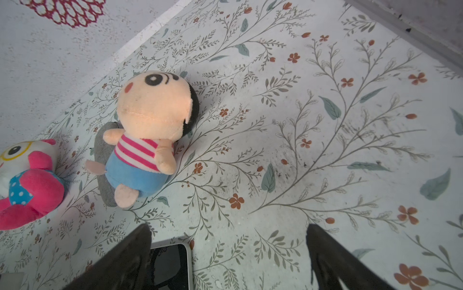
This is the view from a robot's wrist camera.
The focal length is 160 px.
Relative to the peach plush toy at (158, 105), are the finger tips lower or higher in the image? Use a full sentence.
In the image, the finger tips appear lower than the peach plush toy at (158, 105).
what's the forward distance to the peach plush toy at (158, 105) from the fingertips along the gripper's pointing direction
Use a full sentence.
The axial distance from the jaws to the peach plush toy at (158, 105) is 14.1 cm.
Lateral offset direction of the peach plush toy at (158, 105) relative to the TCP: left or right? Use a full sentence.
From the hand's current position, the peach plush toy at (158, 105) is to the left.
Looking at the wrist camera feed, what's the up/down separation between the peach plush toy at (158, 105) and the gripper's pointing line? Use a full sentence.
In the wrist camera image, the vertical offset of the peach plush toy at (158, 105) from the gripper's pointing line is 3.5 cm up.
